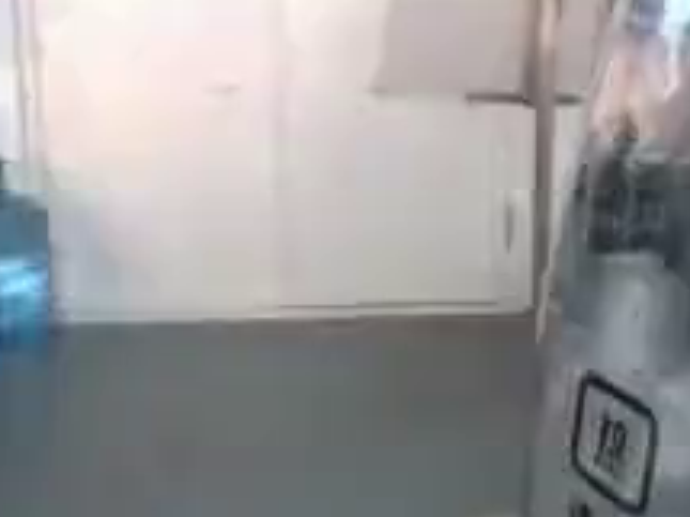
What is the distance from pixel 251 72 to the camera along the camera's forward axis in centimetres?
334.8

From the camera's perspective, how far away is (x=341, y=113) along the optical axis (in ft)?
11.06

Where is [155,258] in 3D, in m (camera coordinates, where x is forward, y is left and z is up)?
(3.380, 0.585, -0.005)

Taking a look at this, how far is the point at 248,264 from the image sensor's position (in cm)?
339.8

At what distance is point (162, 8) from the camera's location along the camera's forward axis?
10.899 feet

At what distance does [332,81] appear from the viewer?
3362 millimetres

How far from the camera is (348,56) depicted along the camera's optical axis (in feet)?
11.00

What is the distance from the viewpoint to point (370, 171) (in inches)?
133.44

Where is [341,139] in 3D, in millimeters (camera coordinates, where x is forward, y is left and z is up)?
(3378, 4, 366)

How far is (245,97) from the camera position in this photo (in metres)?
3.35

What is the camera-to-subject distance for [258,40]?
3.34 meters
